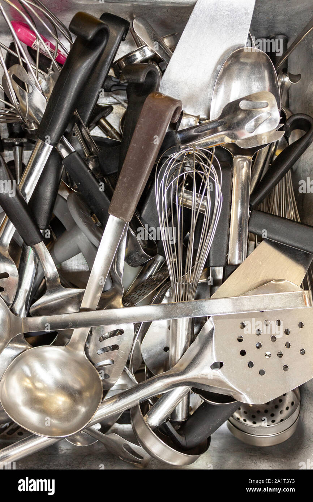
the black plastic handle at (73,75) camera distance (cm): 56.0
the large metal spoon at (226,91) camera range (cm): 62.6
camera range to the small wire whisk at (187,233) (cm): 63.2
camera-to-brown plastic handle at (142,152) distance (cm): 54.4
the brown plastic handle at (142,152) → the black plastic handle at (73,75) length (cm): 10.0
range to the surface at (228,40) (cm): 62.9
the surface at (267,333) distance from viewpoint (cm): 58.0
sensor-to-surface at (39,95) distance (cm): 59.0
